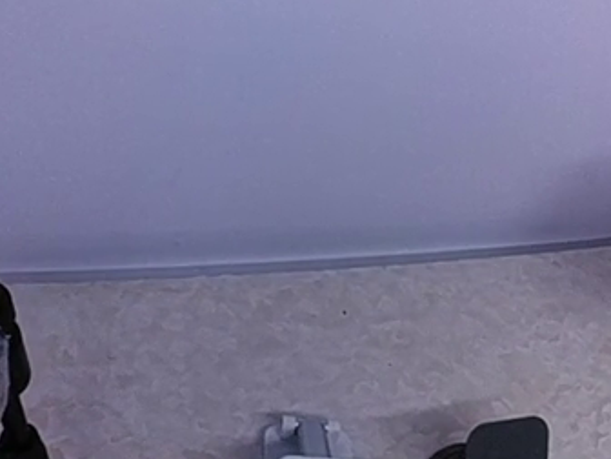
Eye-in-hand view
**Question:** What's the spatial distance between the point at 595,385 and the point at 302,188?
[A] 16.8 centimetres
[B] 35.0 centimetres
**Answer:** [B] 35.0 centimetres

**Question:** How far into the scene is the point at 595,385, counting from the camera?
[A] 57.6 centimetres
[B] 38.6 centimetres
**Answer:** [A] 57.6 centimetres

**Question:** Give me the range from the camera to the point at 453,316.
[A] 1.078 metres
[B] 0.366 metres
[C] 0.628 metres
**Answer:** [C] 0.628 metres

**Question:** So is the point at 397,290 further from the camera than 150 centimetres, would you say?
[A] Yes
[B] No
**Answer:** [B] No

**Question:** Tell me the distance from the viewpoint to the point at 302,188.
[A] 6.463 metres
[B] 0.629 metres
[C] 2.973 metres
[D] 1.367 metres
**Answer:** [B] 0.629 metres

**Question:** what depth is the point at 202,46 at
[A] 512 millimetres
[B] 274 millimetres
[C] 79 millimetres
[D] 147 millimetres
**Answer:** [A] 512 millimetres

